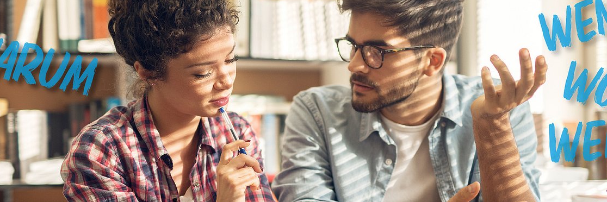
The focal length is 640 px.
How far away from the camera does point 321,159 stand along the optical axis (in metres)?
1.39

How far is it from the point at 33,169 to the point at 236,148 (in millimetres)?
1310

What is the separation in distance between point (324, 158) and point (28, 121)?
1270 mm

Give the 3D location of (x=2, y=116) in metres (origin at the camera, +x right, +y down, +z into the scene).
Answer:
(-1.04, 0.05, 2.17)

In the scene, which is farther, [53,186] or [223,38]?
[53,186]

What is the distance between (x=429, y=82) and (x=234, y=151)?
496 millimetres

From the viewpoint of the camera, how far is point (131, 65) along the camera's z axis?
1.22m

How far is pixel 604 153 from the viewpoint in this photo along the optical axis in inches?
67.2

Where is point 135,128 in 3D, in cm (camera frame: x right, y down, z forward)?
(-32, 5, 121)

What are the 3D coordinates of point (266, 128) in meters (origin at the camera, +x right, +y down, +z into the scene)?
(-0.13, 0.10, 2.34)

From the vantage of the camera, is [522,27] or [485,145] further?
[522,27]

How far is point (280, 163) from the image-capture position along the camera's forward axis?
7.70 feet

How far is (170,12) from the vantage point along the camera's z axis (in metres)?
1.15

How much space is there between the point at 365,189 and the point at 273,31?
1070mm

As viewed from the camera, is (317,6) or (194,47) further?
(317,6)

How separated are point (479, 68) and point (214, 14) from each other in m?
1.40

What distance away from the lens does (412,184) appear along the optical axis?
139 cm

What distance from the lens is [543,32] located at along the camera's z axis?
192cm

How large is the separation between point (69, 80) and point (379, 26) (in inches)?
56.0

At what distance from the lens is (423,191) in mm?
1384

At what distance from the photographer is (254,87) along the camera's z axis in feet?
8.51
